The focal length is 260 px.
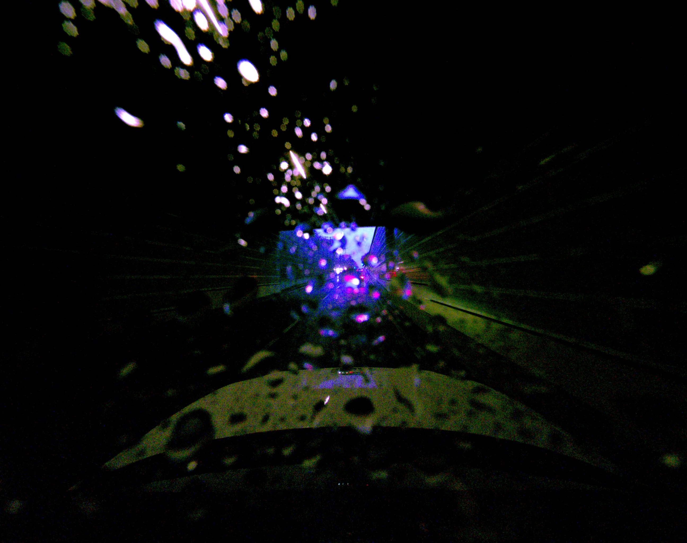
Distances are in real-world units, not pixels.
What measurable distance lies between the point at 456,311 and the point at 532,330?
9.00 ft

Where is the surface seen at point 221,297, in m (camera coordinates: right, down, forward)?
(-5.59, 1.19, 11.29)

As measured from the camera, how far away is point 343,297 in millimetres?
15284

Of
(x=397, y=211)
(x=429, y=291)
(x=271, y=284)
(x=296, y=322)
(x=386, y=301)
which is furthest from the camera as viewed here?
(x=271, y=284)

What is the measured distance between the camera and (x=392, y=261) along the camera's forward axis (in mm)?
17239

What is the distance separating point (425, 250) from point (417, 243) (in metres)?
1.25

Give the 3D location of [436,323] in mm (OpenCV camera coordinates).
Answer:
(2490, 1488, 7215)

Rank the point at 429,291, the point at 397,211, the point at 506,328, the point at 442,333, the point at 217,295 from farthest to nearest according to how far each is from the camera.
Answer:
the point at 397,211
the point at 217,295
the point at 429,291
the point at 442,333
the point at 506,328

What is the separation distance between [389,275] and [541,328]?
48.9 feet

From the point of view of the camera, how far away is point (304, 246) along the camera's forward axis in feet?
96.6

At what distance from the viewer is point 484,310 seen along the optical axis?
4.98m

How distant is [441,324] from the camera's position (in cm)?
700

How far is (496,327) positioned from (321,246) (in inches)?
1530

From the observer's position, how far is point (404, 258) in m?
13.1

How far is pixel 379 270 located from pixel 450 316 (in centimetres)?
2009

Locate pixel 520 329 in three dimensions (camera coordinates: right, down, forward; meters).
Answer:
(2.60, 0.90, 3.88)

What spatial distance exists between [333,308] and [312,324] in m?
3.31

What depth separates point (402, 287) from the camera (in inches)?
543

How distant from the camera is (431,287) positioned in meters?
8.43

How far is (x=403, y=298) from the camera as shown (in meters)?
13.8

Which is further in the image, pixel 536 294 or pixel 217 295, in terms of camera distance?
pixel 217 295

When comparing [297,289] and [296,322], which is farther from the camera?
[297,289]

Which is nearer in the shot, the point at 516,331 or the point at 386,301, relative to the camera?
the point at 516,331
